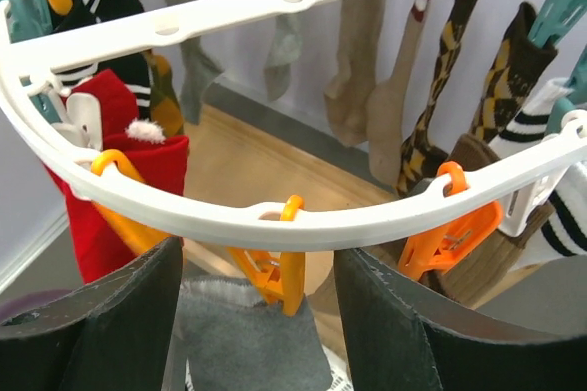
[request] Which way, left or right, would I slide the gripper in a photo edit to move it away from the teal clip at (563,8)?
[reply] left
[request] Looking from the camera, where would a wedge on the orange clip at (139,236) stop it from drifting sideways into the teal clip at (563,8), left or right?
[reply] right
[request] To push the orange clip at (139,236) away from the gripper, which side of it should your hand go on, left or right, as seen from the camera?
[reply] right
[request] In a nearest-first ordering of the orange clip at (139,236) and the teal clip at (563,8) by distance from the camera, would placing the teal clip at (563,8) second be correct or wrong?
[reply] correct
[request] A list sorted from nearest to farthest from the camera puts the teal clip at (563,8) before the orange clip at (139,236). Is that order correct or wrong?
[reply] wrong
